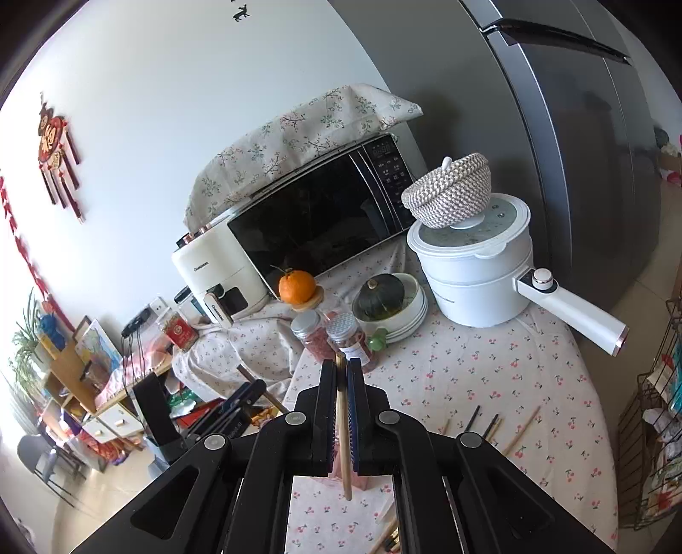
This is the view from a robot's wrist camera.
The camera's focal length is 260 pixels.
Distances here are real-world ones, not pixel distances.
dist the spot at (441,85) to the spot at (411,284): 19.8 inches
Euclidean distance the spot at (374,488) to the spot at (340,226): 21.5 inches
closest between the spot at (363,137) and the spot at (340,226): The spot at (363,137)
